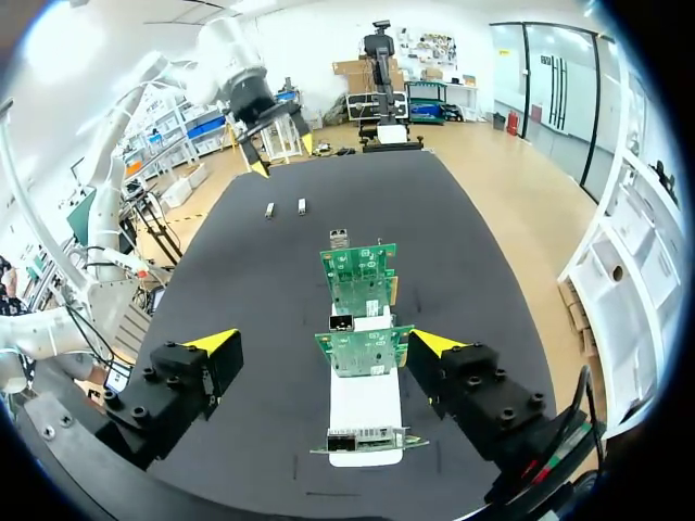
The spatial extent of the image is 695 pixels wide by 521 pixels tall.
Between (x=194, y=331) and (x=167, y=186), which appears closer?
(x=194, y=331)

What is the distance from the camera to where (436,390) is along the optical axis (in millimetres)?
70

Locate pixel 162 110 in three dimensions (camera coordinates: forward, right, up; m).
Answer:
(2.971, -3.422, 2.879)

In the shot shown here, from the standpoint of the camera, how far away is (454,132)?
2.723m

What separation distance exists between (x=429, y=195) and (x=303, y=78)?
363.5cm

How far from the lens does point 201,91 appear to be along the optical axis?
323 mm

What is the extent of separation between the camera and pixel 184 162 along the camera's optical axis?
387.4 cm

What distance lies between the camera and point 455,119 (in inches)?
122.52

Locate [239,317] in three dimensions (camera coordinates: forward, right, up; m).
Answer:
(0.335, -0.148, -0.103)

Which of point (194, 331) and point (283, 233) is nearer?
point (194, 331)

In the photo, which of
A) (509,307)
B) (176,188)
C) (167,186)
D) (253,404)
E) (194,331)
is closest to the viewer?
(253,404)

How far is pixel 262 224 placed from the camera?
0.501 m

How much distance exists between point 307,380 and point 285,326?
89mm

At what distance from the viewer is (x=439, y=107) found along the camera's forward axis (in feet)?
9.651

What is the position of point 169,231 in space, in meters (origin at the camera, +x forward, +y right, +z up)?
(2.143, -1.856, 0.241)

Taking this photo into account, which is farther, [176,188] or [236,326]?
[176,188]

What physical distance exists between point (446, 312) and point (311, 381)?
0.671ft

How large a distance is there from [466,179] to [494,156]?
921 millimetres

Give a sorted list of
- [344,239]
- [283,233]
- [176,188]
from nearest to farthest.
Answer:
[344,239] < [283,233] < [176,188]

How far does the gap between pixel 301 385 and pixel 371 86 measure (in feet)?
11.819

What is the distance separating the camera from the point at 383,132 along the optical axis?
2158 millimetres

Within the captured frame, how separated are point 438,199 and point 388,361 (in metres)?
0.398

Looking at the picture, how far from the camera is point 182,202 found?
8.571 ft
